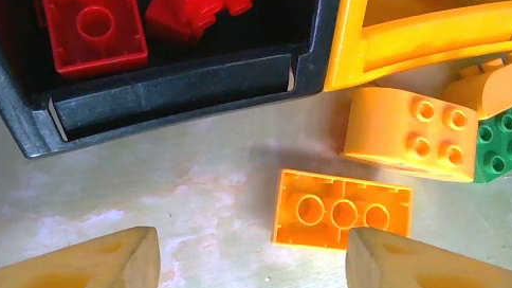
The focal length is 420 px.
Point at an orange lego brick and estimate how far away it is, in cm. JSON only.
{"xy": [318, 205], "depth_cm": 18.3}
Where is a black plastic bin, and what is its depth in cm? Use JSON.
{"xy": [262, 55], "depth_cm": 16.1}
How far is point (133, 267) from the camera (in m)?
0.075
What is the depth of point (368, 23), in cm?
21.9
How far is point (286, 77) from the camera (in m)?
0.170
